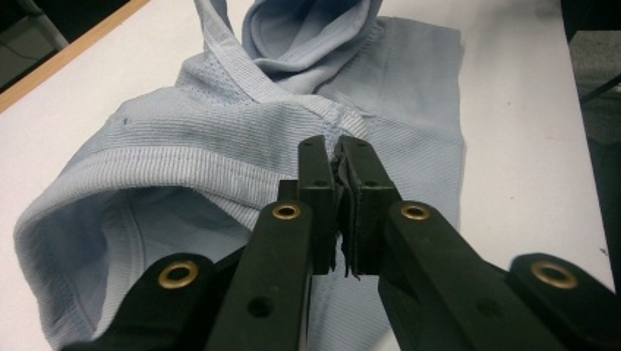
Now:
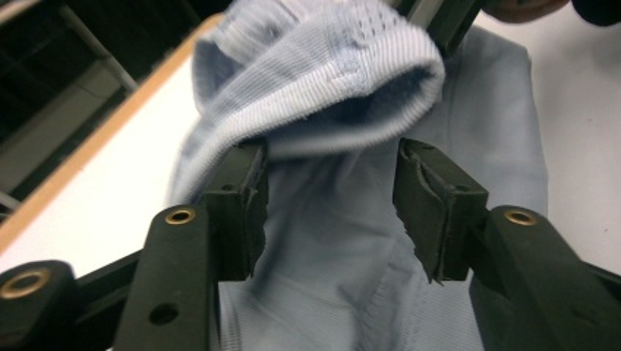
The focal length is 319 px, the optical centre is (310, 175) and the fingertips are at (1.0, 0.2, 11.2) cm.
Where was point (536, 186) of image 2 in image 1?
[453, 150]
